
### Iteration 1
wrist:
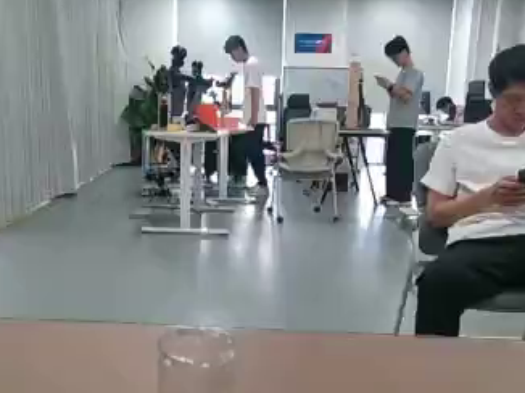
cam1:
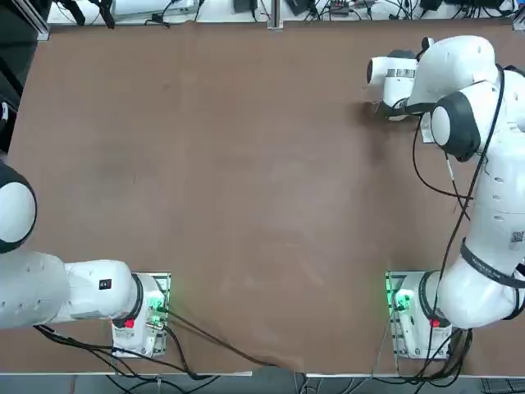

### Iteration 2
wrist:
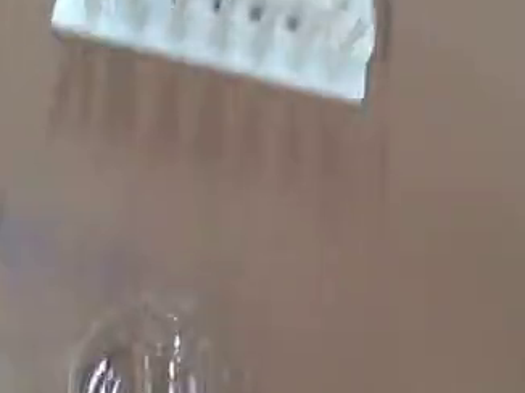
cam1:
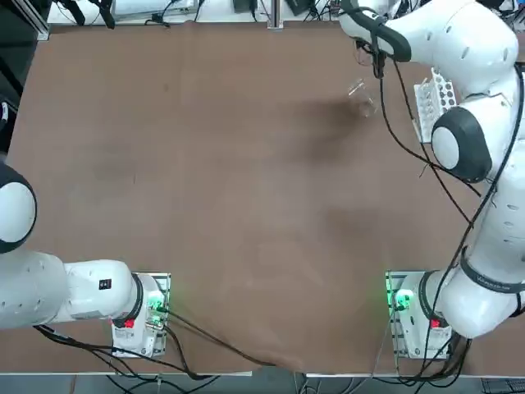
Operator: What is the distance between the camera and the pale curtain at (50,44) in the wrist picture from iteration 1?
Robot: 5.53 m
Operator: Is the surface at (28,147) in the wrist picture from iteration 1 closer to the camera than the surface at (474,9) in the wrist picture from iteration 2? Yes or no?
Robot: no
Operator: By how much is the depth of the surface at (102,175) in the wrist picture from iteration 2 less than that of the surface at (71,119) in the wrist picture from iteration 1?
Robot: 5.69 m
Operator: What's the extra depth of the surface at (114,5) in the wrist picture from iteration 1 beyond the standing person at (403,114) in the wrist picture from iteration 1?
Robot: 1.38 m
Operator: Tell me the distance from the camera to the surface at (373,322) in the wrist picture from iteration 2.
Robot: 0.40 m
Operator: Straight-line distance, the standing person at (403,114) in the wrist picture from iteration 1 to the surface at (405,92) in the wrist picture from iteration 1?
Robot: 0.20 m
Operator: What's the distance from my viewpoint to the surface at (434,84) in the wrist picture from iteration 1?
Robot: 6.80 m
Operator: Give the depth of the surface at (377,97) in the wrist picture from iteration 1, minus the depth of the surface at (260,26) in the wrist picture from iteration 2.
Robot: 6.27 m
